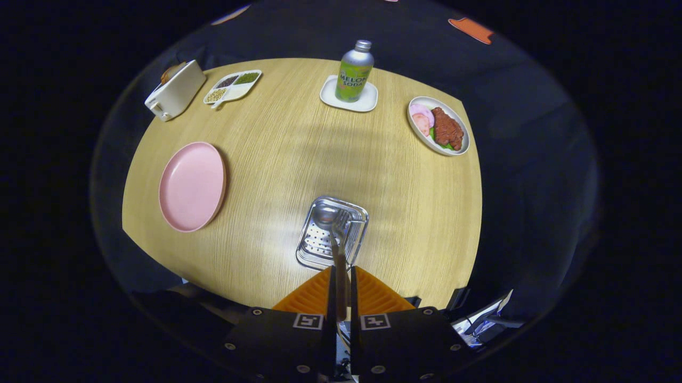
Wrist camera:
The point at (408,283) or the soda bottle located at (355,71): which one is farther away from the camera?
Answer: The point at (408,283).
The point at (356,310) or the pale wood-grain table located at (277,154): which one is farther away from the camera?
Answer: The pale wood-grain table located at (277,154).
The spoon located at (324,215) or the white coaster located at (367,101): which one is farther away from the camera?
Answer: The white coaster.
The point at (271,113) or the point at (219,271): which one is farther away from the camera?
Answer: The point at (271,113).
